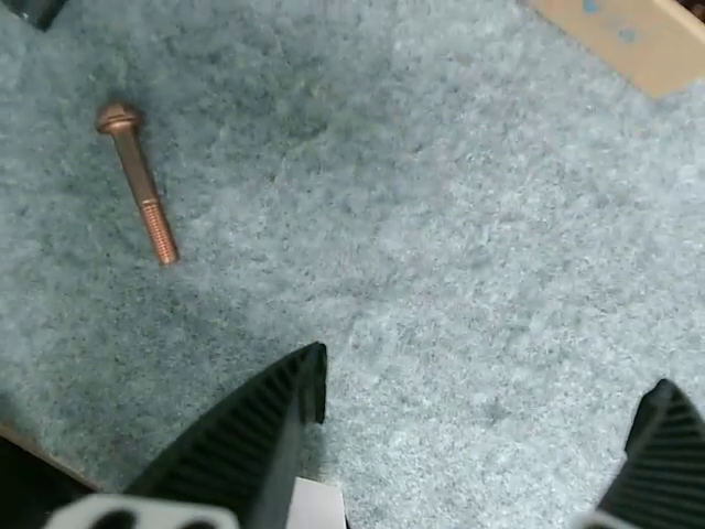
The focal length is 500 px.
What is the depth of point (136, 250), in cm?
22.8
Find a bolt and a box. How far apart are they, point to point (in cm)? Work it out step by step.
Bolt: pixel (138, 182), depth ≈ 22.2 cm
Box: pixel (628, 33), depth ≈ 22.3 cm
Offset in the image plane ≈ 22.9 cm
Depth offset = 22.3 - 22.2 = 0.1 cm
Total distance = sqrt(offset in the image plane^2 + depth offset^2) = sqrt(22.9^2 + 0.1^2) = 22.9 cm
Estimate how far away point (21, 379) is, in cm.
22.4
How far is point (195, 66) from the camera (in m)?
0.23
